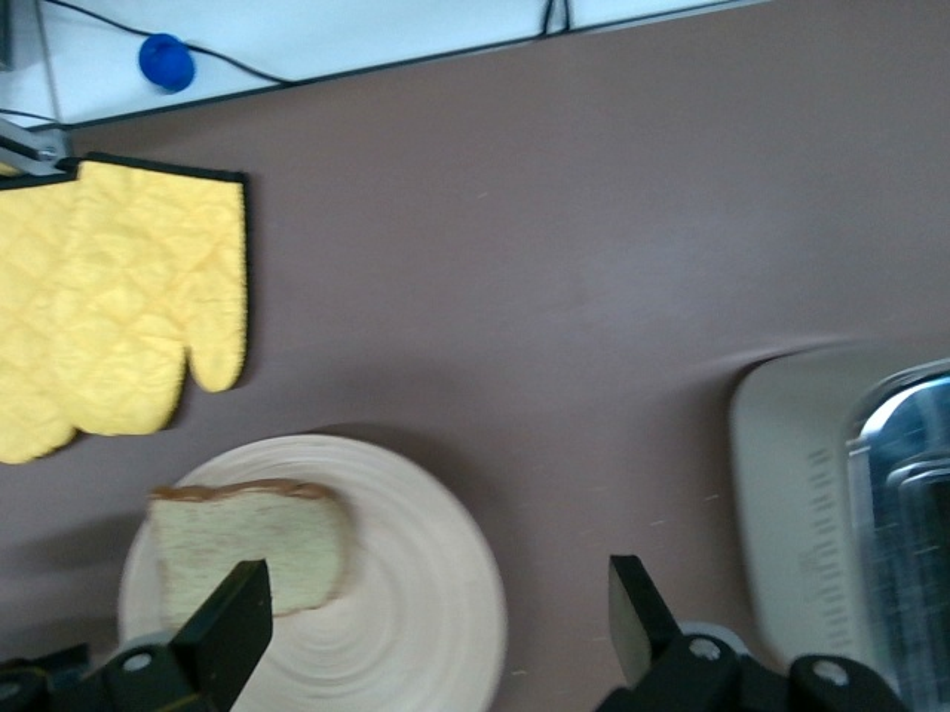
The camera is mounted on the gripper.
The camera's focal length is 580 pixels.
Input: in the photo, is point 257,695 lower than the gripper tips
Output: Yes.
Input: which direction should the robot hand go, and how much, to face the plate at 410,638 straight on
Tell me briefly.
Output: 4.3 cm left and 20.4 cm down should do it.
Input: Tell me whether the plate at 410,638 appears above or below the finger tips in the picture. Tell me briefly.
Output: The plate at 410,638 appears below the finger tips in the picture.
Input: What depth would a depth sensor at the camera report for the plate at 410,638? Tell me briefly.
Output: The plate at 410,638 sits about 46.9 cm away.
